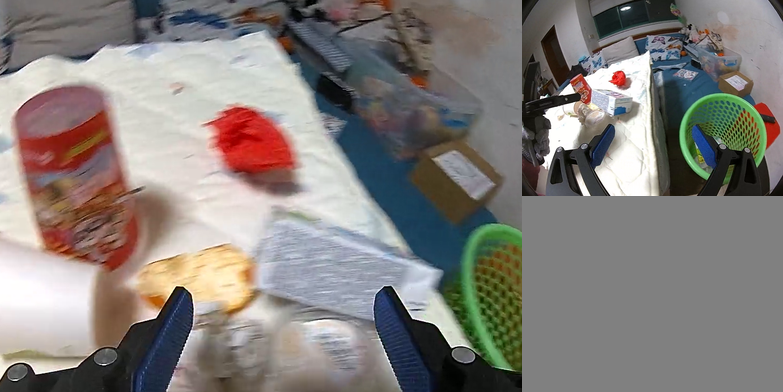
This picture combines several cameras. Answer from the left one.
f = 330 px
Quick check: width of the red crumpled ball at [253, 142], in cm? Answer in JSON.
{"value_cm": 6.0}
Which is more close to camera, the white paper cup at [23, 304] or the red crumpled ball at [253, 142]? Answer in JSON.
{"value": "white paper cup"}
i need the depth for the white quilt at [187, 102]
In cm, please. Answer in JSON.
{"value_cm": 36.8}
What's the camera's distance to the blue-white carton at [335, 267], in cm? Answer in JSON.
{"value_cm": 17.2}
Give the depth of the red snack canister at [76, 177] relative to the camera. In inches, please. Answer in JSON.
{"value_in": 5.5}
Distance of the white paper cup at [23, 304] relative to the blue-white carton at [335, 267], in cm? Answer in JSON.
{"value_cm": 16.8}
